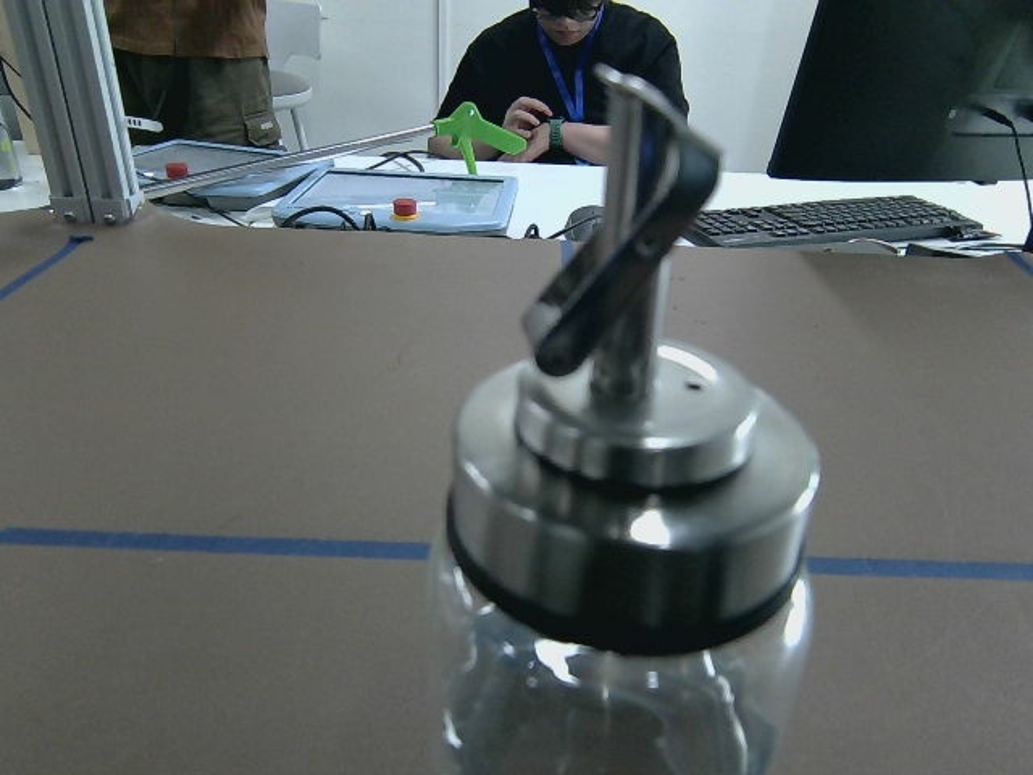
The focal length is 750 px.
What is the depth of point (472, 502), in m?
0.096
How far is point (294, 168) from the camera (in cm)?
108.1
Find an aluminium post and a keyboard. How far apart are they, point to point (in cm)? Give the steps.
Aluminium post: pixel (73, 105), depth ≈ 57.7 cm
Keyboard: pixel (838, 218), depth ≈ 103.8 cm
Offset across the image ≈ 79.0 cm
Depth offset = 103.8 − 57.7 = 46.1 cm
Distance = √(offset across the image² + depth offset²) = √(79.0² + 46.1²) = 91.5 cm
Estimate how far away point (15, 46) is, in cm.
55.2
